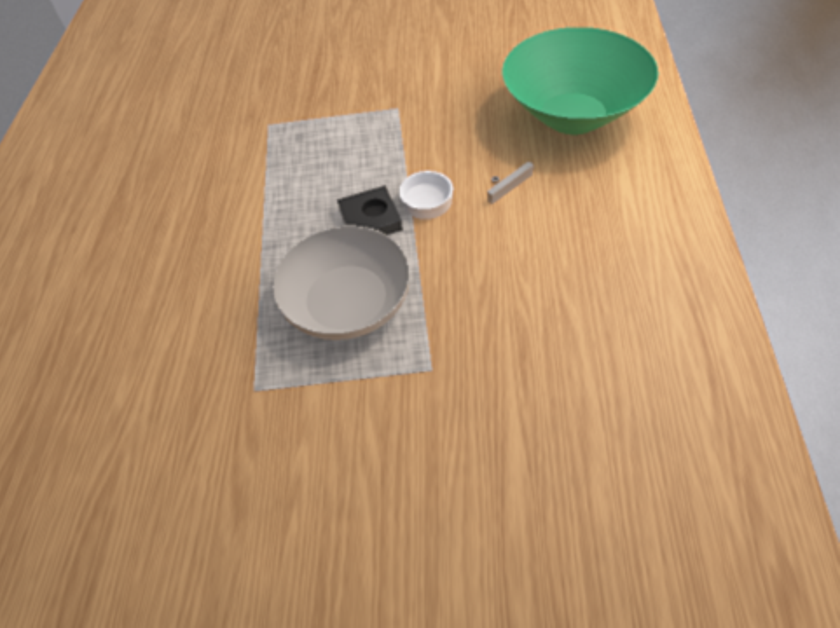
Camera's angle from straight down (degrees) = 36
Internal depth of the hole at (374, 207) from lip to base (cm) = 1.4
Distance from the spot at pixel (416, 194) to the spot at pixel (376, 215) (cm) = 6.6
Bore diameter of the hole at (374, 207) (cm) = 3.5
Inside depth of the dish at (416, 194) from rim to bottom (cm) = 1.8
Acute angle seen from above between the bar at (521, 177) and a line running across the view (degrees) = 42
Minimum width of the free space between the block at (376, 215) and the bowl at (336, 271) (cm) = 0.9
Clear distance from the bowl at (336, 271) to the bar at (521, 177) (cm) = 15.8
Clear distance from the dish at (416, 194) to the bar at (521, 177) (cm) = 4.5
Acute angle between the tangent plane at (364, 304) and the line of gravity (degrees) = 90
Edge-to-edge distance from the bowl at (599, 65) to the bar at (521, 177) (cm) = 6.0
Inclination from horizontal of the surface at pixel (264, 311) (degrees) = 3
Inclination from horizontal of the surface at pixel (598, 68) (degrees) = 50
